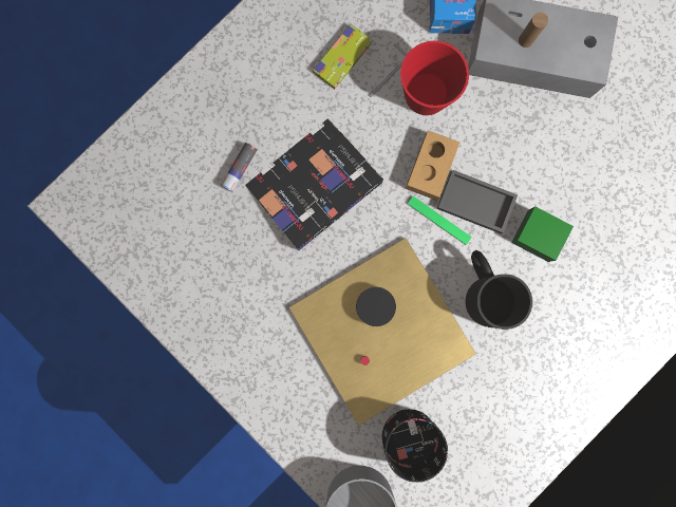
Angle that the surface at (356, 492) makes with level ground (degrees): 0 deg
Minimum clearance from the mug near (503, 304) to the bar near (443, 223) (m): 0.03 m
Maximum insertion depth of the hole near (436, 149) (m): 0.02 m
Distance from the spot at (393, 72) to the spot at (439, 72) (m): 0.06 m
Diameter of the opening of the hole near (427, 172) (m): 0.02 m
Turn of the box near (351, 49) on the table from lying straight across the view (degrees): 52 deg
